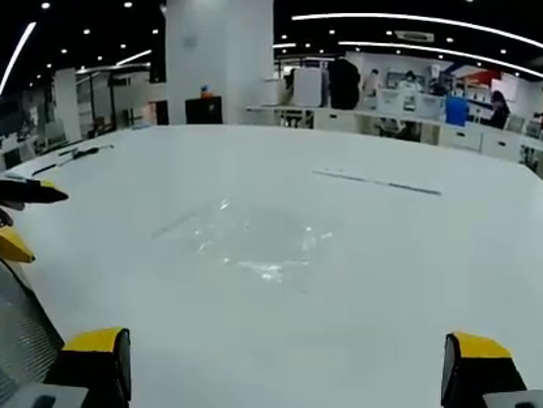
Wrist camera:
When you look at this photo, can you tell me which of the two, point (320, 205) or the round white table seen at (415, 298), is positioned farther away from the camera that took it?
point (320, 205)
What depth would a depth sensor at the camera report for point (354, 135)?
113.5 centimeters
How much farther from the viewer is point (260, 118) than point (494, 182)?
238.9 centimeters
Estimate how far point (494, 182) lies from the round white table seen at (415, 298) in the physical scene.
59.7 centimeters
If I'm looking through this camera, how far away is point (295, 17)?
407.7 centimeters
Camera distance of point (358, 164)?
70.7 centimeters
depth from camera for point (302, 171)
65.6 centimeters
